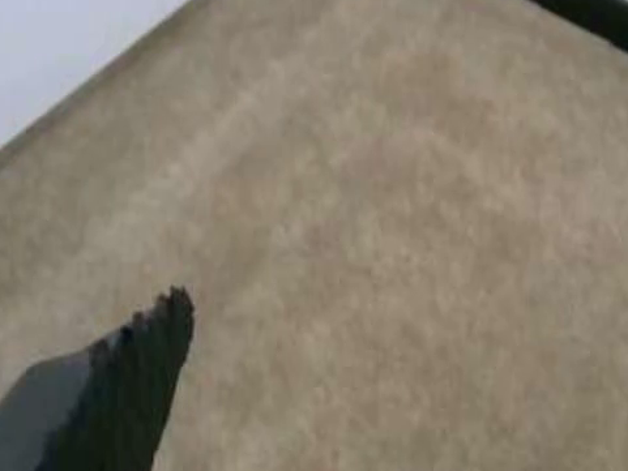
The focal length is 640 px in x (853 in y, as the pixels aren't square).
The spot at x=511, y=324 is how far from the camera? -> 62.2 cm
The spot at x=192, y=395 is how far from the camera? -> 60.2 cm
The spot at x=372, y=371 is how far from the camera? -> 60.4 cm
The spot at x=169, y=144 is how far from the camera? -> 78.7 cm
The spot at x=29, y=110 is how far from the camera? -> 78.3 cm
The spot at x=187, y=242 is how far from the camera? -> 70.5 cm
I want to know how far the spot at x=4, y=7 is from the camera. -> 72.9 cm
